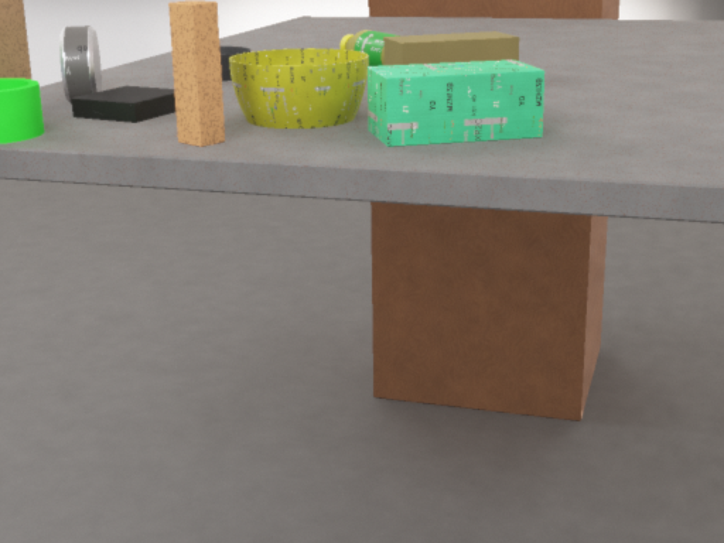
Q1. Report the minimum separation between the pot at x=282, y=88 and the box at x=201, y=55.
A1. 2.3 inches

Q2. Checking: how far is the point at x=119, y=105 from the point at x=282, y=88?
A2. 7.3 inches

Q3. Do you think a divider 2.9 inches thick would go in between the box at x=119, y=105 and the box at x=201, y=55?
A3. yes

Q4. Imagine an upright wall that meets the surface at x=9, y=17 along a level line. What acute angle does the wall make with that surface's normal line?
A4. 90 degrees

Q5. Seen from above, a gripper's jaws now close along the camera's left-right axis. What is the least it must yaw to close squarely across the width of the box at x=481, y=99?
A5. 78 degrees

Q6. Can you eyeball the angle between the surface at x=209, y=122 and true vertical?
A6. 0 degrees

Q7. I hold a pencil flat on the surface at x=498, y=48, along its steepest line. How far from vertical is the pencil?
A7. 0 degrees

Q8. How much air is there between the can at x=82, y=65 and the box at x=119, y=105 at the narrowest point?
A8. 0.7 inches

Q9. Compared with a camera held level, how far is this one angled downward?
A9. 18 degrees

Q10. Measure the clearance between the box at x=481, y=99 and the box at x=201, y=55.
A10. 5.4 inches

